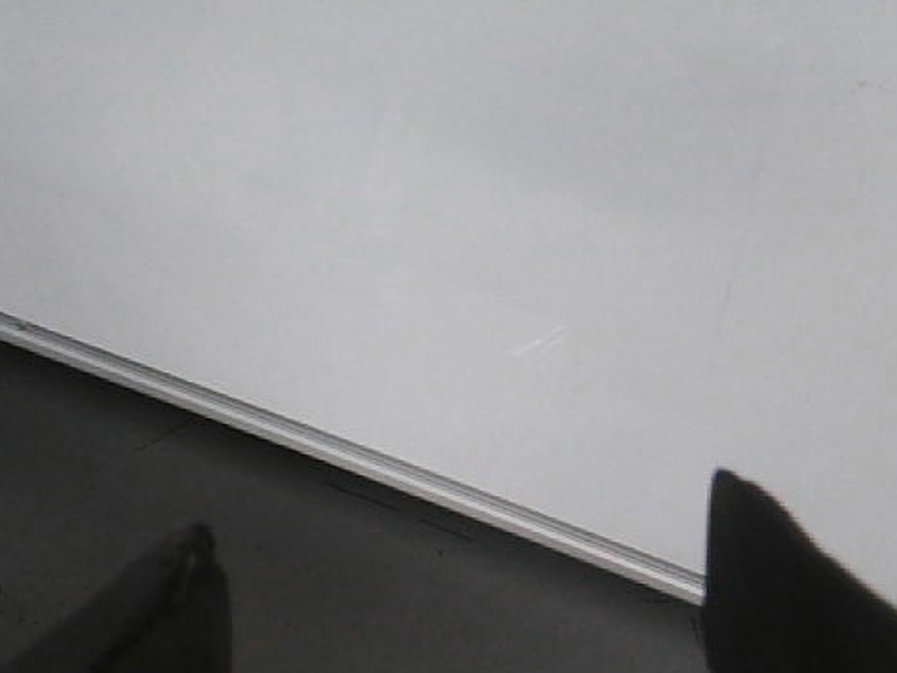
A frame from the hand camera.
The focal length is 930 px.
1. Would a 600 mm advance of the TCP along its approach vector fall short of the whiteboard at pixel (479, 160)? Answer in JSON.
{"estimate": false}
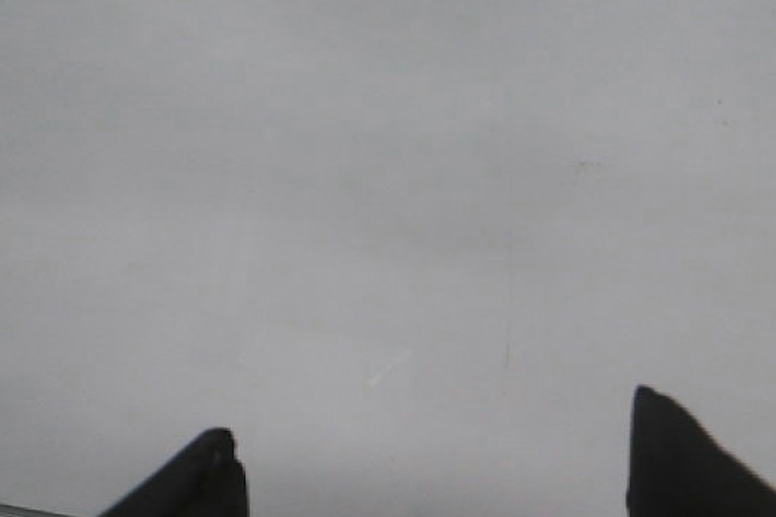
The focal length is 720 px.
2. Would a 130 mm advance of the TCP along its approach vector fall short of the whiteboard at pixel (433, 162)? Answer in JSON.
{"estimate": true}
